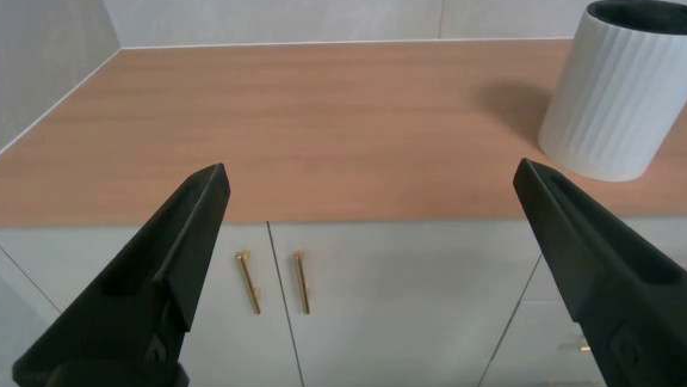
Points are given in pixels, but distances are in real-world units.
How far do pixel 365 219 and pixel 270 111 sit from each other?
312 mm

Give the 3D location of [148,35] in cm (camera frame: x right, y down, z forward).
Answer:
(-48.4, -39.3, 95.6)

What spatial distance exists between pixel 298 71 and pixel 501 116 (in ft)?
1.403

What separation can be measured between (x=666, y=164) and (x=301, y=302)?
600 mm

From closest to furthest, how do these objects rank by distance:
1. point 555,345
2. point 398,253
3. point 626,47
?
point 626,47 → point 398,253 → point 555,345

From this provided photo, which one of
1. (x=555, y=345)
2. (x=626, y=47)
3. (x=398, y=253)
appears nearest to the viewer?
(x=626, y=47)

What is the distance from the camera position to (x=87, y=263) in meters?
0.592

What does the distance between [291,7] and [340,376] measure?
34.45 inches

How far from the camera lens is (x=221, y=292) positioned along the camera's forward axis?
0.645 meters

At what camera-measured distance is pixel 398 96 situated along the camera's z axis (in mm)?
735

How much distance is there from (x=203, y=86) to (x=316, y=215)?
459 millimetres

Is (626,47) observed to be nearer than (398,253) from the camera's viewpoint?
Yes

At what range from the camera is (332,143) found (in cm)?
61.4

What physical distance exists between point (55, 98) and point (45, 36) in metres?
0.112

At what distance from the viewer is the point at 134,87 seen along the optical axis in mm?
795

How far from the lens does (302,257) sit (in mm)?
559

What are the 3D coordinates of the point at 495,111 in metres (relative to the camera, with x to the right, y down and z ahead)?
(0.267, -0.144, 0.678)

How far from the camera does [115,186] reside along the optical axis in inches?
21.54

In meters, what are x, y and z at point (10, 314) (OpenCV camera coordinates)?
(-0.547, 0.199, 0.632)

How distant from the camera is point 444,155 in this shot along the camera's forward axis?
22.87 inches

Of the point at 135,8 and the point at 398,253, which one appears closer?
the point at 398,253

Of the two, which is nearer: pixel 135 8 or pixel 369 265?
pixel 369 265

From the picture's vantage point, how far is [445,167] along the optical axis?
1.830 ft
